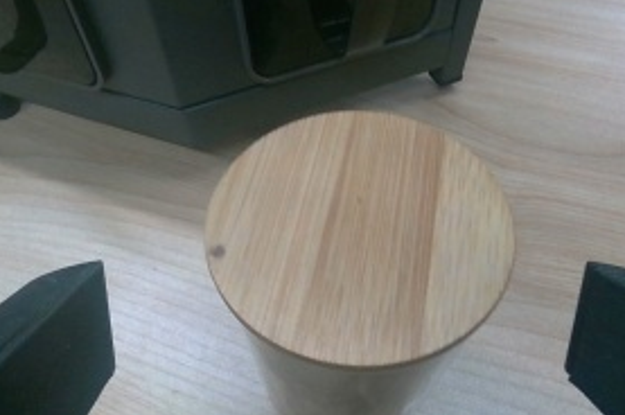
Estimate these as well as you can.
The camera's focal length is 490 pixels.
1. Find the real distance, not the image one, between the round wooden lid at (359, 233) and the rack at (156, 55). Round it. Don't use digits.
ten centimetres
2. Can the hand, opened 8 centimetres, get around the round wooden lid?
yes
